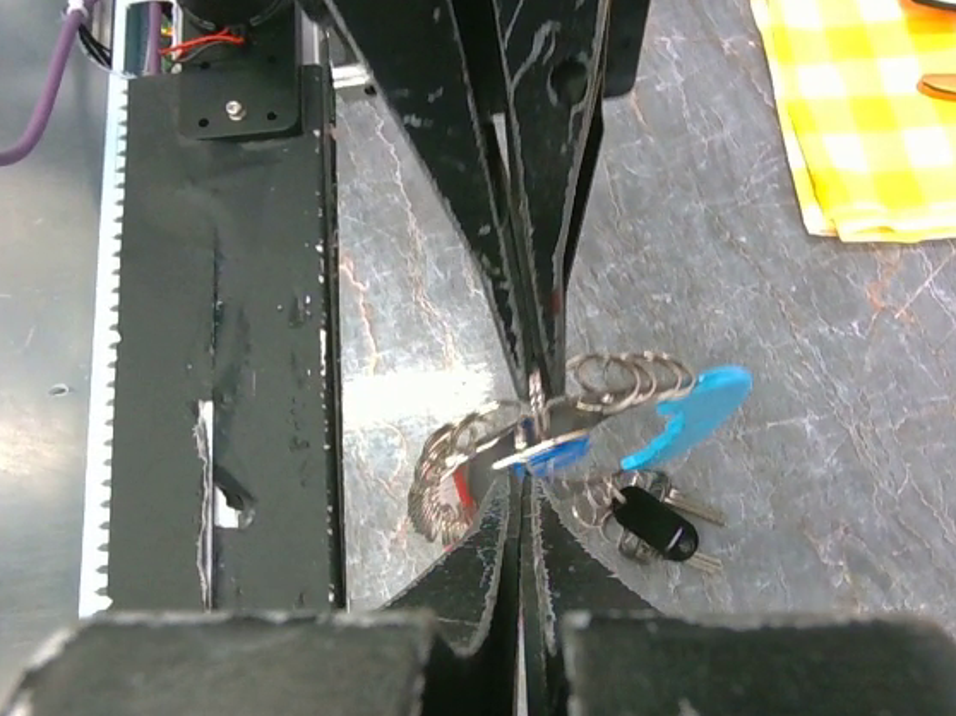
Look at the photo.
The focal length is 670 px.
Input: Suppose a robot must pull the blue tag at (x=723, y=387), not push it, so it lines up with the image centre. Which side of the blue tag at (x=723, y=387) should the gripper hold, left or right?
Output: left
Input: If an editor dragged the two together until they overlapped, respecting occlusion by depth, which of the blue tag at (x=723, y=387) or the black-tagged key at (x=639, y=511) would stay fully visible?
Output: the blue tag
